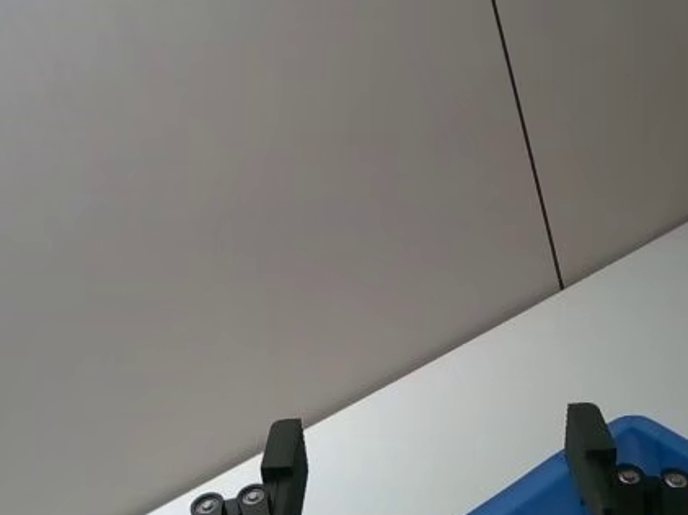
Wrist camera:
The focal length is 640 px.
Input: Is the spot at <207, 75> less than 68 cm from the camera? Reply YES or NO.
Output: YES
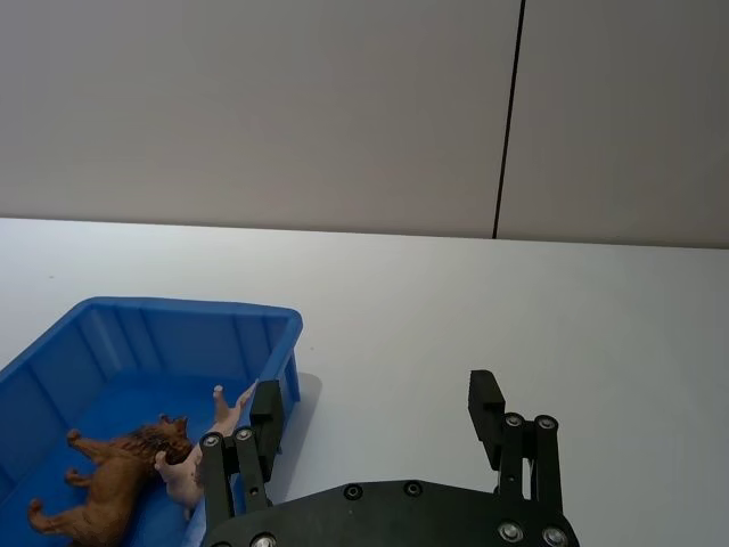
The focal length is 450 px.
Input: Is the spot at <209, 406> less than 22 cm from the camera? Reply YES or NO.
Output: NO
